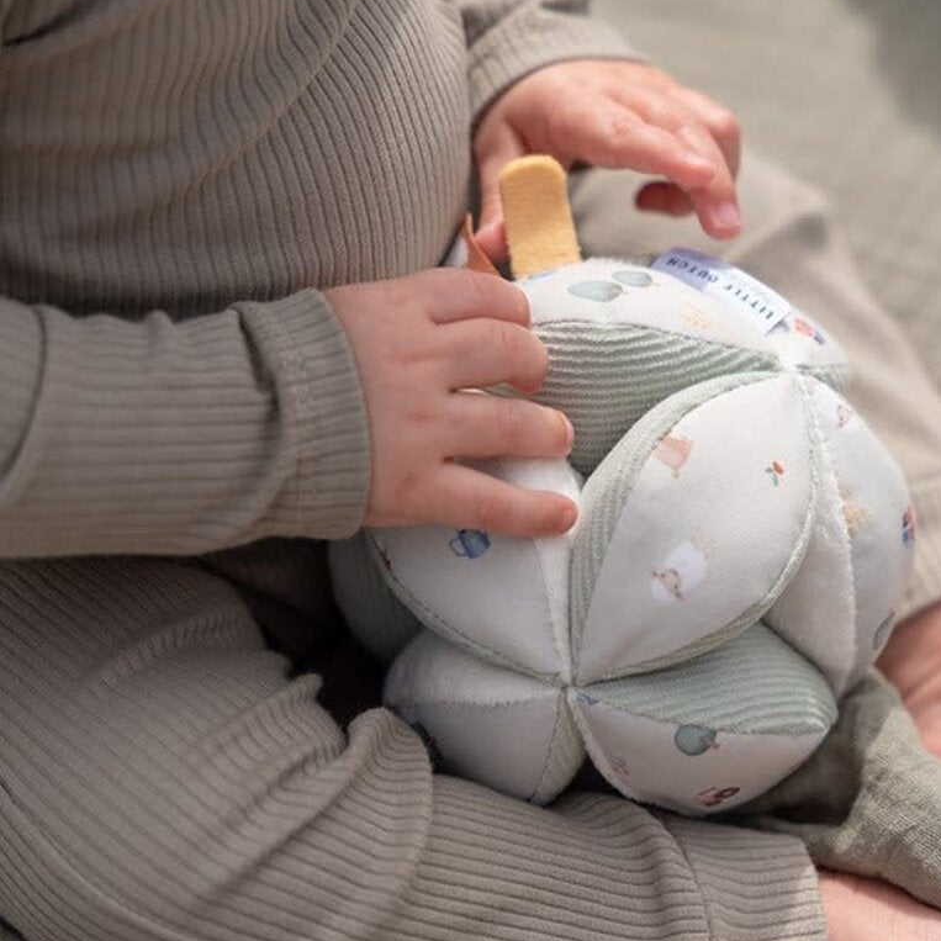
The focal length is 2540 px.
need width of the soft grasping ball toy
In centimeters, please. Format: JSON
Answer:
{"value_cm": 11.5}
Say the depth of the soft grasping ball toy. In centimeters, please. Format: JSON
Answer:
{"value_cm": 50.7}
